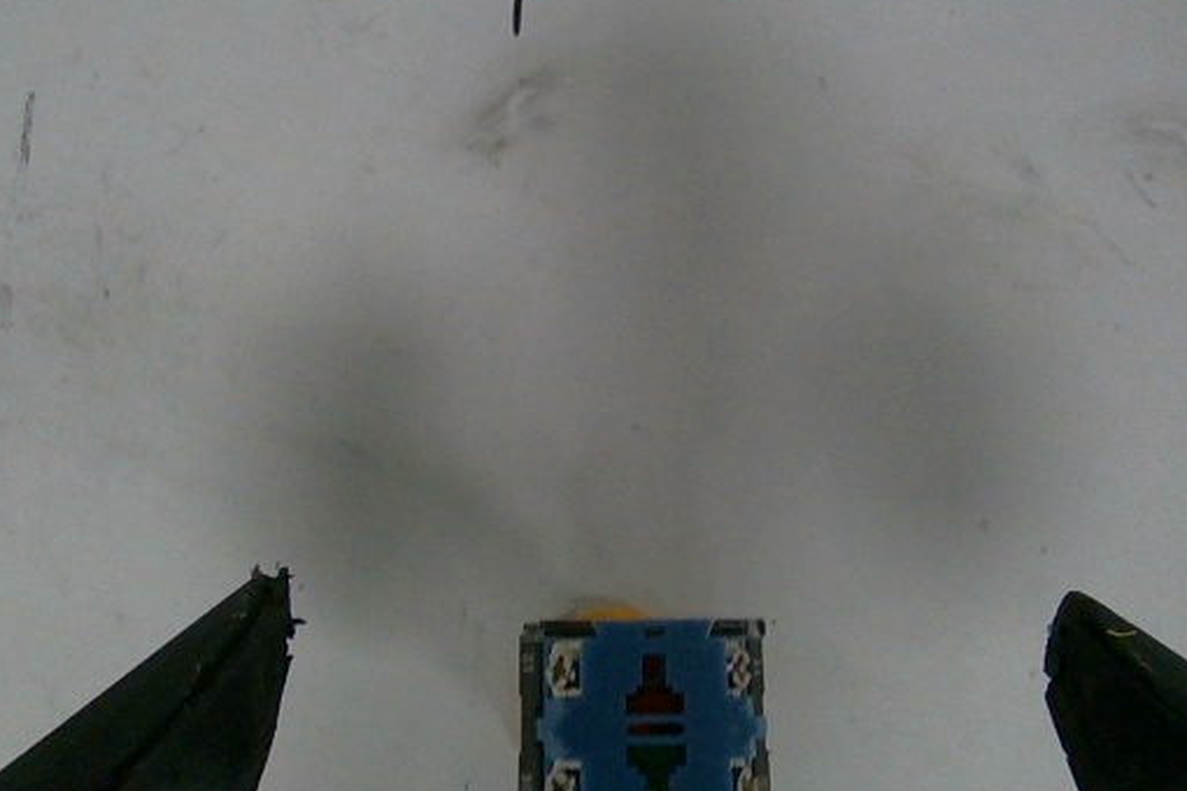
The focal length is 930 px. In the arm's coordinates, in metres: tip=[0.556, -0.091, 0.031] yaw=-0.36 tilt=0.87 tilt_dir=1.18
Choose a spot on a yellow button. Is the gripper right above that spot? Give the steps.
Yellow button: at (648, 729)
Where the gripper would land: (628, 612)
Error right in the image ≈ 0.002 m
Error up in the image ≈ -0.015 m
Image right, in the arm's axes = (cos(yaw), sin(yaw)) = (cos(-0.36), sin(-0.36)) = (0.936, -0.352)
Image up, in the arm's axes = (-sin(yaw), cos(yaw)) = (0.352, 0.936)
Move = error right × image right + error up × image up = 0.002 × (0.936, -0.352) + (-0.015) × (0.352, 0.936) = (-0.003, -0.015) m
New position = tip + move = (0.556, -0.091) + (-0.003, -0.015) = (0.553, -0.106) m
Distance to move = √((-0.003)² + (-0.015)²) = 0.015 m
Lined up (within 0.02 m)? 0.015 < 0.02, so yes
